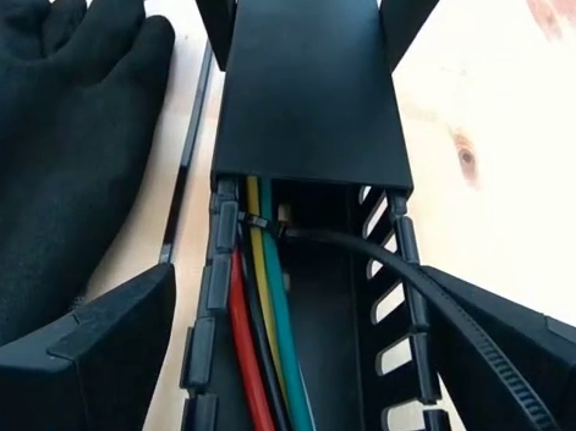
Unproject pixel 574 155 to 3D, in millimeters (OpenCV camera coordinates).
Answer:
(131, -28, 189)

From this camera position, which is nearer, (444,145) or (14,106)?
(14,106)

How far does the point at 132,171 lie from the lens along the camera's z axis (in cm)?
13.6

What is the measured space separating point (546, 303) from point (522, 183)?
0.055 m

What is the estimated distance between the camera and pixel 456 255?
0.149 metres

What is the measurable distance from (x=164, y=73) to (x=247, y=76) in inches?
2.70

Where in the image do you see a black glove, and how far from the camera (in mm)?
(3, 177), 123 mm

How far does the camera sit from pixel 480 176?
0.568 feet

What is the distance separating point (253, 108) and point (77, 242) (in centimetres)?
6.7

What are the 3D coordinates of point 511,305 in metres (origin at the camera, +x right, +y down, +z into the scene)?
(0.045, 0.018, 0.083)

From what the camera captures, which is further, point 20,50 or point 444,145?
point 444,145

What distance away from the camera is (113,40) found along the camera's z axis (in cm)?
16.0

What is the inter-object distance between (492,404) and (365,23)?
0.120 meters

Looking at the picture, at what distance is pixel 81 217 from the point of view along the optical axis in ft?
0.394

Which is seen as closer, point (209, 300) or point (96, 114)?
point (209, 300)

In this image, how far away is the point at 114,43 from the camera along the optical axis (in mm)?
160

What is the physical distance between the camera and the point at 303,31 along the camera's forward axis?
0.132 m

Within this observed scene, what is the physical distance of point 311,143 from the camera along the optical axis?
106mm

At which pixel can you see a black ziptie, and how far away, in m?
(432, 287), 0.092 m
